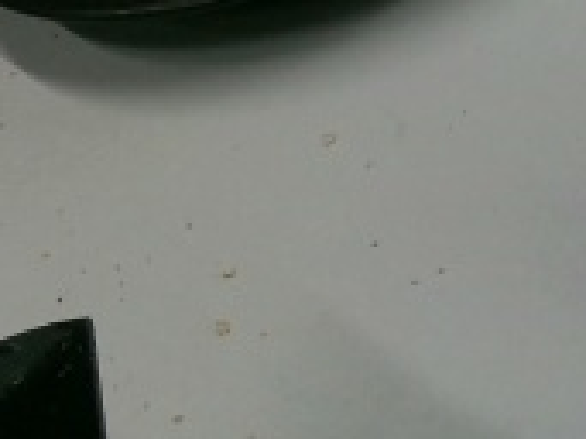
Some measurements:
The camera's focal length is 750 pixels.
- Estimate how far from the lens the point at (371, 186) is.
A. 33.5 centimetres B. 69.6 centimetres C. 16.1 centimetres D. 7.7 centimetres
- C
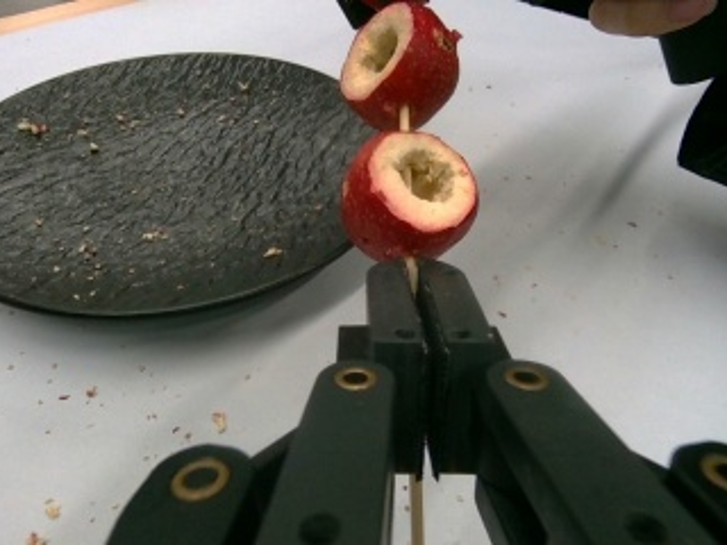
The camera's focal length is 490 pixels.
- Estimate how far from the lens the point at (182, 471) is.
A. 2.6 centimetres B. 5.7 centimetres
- B
